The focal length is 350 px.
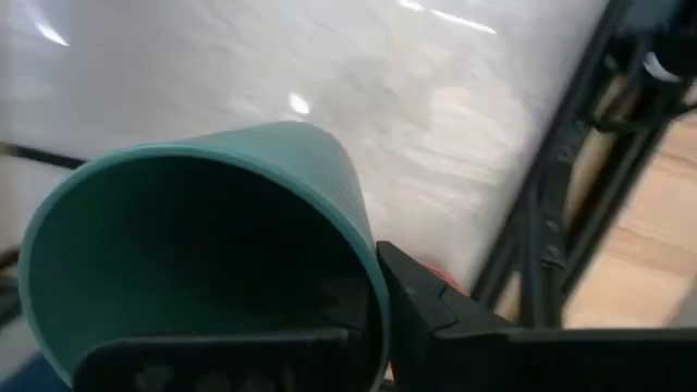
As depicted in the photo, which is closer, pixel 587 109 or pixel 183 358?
pixel 183 358

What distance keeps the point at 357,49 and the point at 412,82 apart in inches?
1.88

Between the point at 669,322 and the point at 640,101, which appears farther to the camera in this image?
the point at 669,322

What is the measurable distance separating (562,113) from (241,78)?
0.246 meters

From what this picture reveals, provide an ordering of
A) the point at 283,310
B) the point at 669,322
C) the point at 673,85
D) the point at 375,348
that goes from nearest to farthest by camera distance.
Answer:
1. the point at 375,348
2. the point at 283,310
3. the point at 673,85
4. the point at 669,322

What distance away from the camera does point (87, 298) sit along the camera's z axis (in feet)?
0.317

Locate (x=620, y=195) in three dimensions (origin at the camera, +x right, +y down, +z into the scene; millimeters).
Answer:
(223, -1, 286)

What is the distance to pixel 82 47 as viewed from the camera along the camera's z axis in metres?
0.267

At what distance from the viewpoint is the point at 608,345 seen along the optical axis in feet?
0.114

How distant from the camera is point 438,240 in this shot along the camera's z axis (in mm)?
310

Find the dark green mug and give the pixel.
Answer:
(197,240)

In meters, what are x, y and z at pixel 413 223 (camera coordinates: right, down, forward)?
(0.057, 0.023, 0.306)

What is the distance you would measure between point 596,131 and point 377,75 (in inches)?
6.97

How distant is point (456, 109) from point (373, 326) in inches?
9.16

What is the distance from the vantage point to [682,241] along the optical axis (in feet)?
1.007

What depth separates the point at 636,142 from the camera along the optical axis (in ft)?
0.896

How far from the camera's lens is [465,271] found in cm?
32.0

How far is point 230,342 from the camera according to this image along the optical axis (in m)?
0.035
